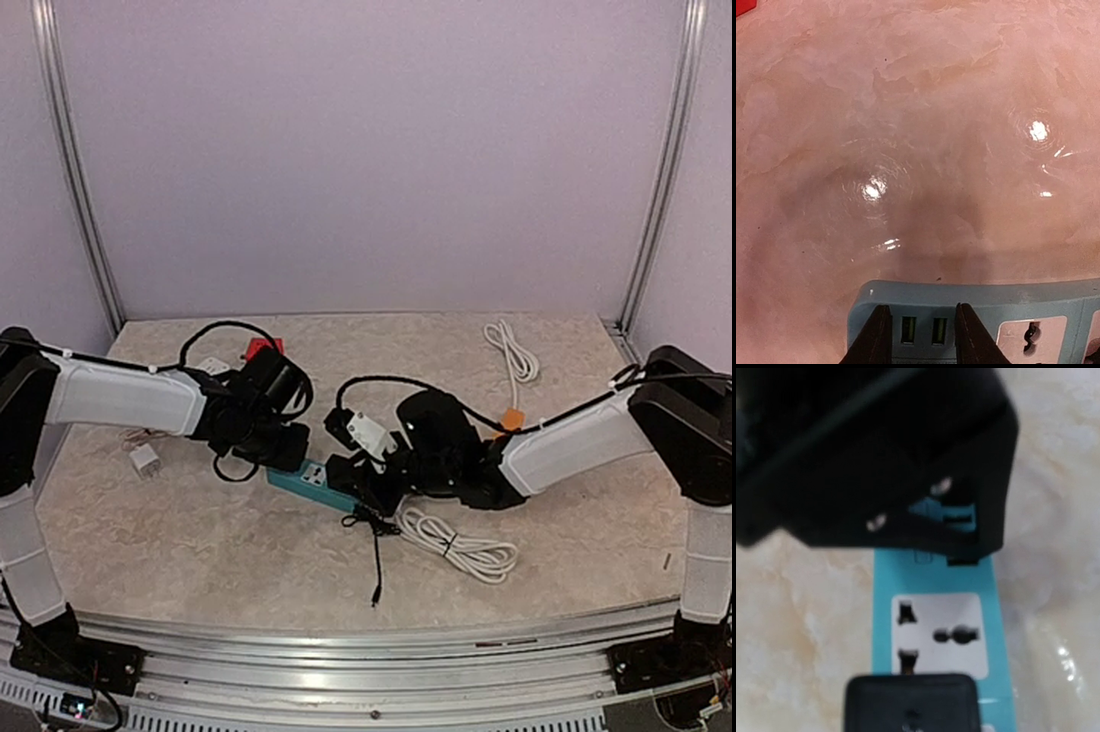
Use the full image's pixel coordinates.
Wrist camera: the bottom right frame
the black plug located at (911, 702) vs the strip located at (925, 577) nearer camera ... the black plug
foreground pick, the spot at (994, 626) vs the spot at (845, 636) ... the spot at (994, 626)
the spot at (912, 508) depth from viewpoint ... 17.1cm
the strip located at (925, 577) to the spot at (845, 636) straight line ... 4.9cm
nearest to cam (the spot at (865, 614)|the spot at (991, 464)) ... the spot at (991, 464)
